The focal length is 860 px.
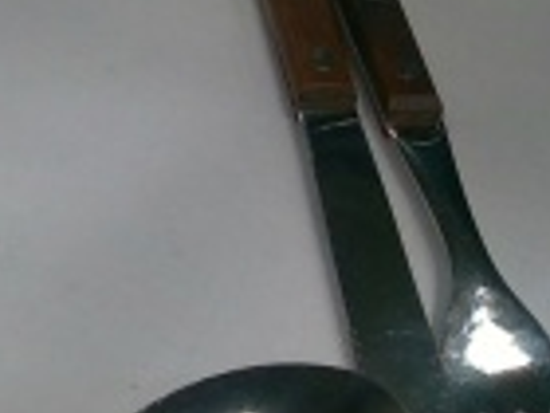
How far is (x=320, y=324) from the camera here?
155 mm

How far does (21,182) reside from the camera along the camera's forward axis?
6.47 inches

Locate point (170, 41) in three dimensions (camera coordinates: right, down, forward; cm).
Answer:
(-2.5, -3.8, 19.7)

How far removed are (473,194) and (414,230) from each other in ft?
0.06

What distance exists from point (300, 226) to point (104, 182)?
0.130 ft

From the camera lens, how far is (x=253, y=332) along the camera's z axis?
0.15 metres

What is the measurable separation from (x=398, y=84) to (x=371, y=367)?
2.60 inches

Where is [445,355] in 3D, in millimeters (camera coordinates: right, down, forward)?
(29, 26, 150)

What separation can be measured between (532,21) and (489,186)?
6.1 cm

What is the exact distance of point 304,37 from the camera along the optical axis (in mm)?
188

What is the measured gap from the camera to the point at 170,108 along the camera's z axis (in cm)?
18.4

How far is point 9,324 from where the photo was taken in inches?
5.70

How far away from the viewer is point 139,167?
172 mm

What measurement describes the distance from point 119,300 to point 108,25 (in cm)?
7.6

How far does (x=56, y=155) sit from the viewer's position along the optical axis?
6.70 inches

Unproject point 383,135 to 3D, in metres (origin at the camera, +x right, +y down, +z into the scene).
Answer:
(0.022, -0.015, 0.185)

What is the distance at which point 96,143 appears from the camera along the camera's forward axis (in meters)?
0.17
